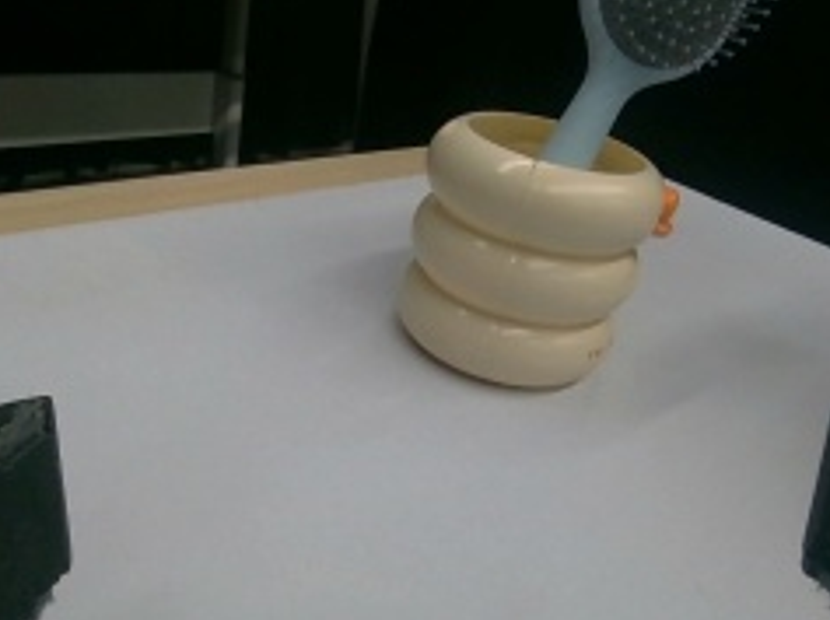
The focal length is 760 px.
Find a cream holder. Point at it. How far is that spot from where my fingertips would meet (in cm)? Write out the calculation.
Where the fingertips would meet: pixel (432, 425), depth ≈ 11.4 cm
Cream holder: pixel (530, 225), depth ≈ 29.6 cm
Forward = object depth - fingertip depth = 29.6 - 11.4 = 18.2 cm
Right of the fingertips ≈ 5.4 cm
Down from the fingertips ≈ -6.5 cm
Distance = √(forward² + right² + down²) = √(18.2² + 5.4² + (-6.5)²) = 20.1 cm
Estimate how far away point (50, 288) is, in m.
0.343
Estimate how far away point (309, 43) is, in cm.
197.8
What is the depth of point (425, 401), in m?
0.325
